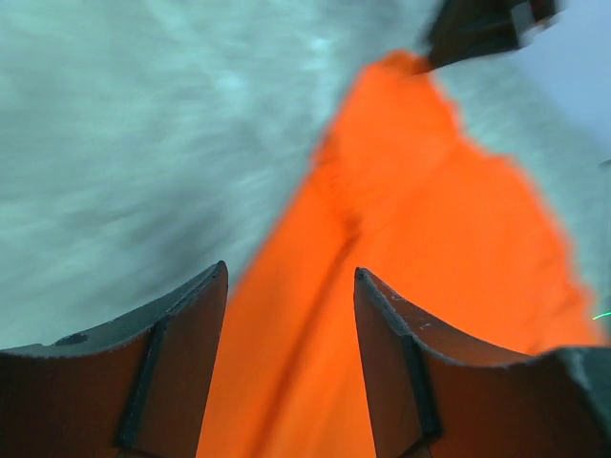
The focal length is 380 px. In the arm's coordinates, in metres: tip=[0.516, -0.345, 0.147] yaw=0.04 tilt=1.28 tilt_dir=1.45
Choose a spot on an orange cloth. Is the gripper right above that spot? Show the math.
Orange cloth: pixel (404, 200)
Spot straight below the gripper: (209, 313)
Offset right in the image ≈ 0.181 m
Offset up in the image ≈ 0.126 m
Image right, in the arm's axes = (cos(yaw), sin(yaw)) = (cos(0.04), sin(0.04)) = (0.999, 0.040)
Image up, in the arm's axes = (-sin(yaw), cos(yaw)) = (-0.040, 0.999)
Move = offset right × image right + offset up × image up = 0.181 × (0.999, 0.040) + 0.126 × (-0.040, 0.999) = (0.176, 0.133) m
Goal = tip + move = (0.516, -0.345) + (0.176, 0.133) = (0.692, -0.212) m
Distance to move = √(0.176² + 0.133²) = 0.221 m
Lined up (within 0.02 m)? 0.221 ≥ 0.02, so no
